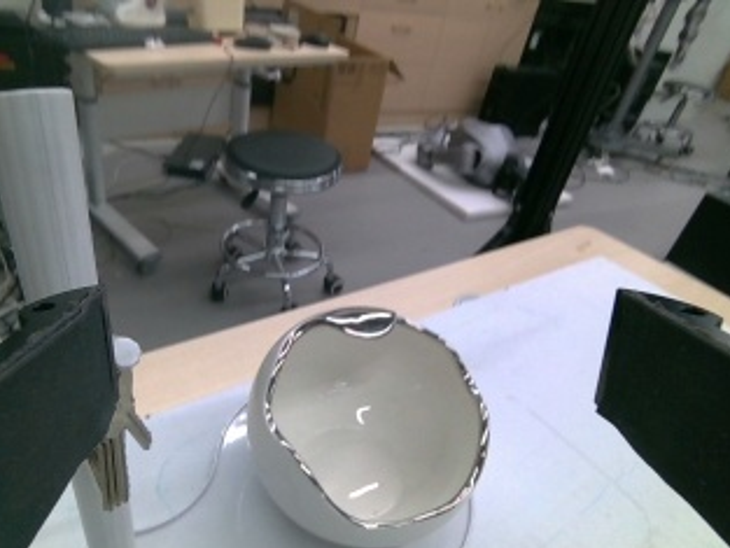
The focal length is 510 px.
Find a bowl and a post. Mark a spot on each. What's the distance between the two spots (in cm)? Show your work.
Bowl: pixel (371, 425), depth ≈ 33.7 cm
Post: pixel (45, 199), depth ≈ 12.2 cm
Difference in the image plane ≈ 15.8 cm
Depth difference = 33.7 − 12.2 = 21.5 cm
Total distance = √(difference in the image plane² + depth difference²) = √(15.8² + 21.5²) = 26.7 cm
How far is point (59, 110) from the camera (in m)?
0.117
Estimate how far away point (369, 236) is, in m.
1.996
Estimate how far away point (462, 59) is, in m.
3.072
